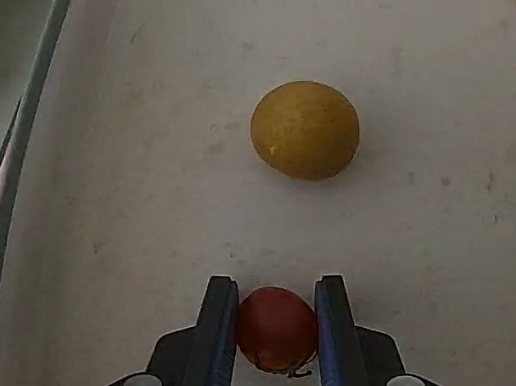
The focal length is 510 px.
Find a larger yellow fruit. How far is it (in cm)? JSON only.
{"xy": [303, 124], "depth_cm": 12.1}
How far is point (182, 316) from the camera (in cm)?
12.8
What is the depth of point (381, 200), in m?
0.138
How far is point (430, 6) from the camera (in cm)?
15.9
